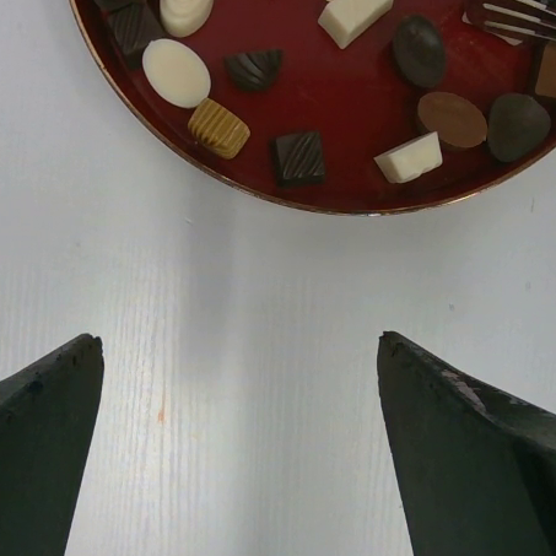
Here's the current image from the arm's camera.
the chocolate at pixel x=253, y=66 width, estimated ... 2.5 centimeters
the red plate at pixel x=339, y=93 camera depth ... 28.2 centimeters
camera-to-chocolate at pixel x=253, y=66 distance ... 26.4 centimeters
